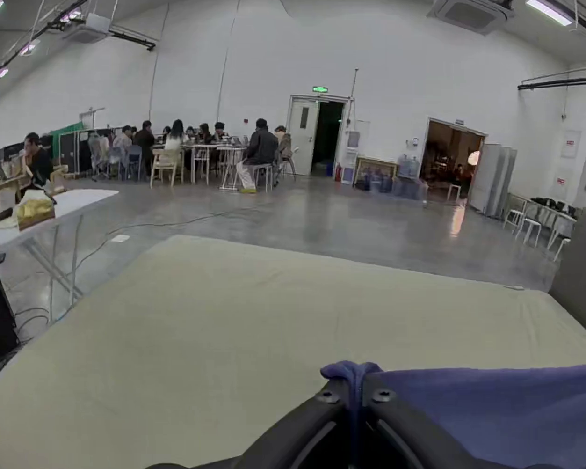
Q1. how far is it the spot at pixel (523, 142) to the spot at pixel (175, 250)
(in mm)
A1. 8180

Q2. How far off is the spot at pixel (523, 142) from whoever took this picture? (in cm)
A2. 510.3

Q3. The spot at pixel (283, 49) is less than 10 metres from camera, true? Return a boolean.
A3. True

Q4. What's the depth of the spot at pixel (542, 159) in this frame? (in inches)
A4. 197.8

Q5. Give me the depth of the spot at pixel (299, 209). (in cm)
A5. 399.5

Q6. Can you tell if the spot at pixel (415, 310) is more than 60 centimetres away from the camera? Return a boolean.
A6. True

